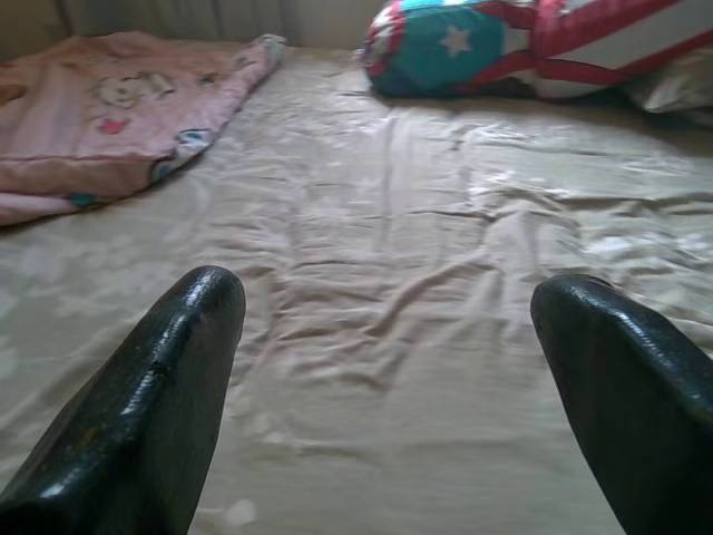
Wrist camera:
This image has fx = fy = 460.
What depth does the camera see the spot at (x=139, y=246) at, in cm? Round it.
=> approx. 60 cm
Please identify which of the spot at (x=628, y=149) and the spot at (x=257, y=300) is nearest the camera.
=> the spot at (x=257, y=300)
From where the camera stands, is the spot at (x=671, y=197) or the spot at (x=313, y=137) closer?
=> the spot at (x=671, y=197)
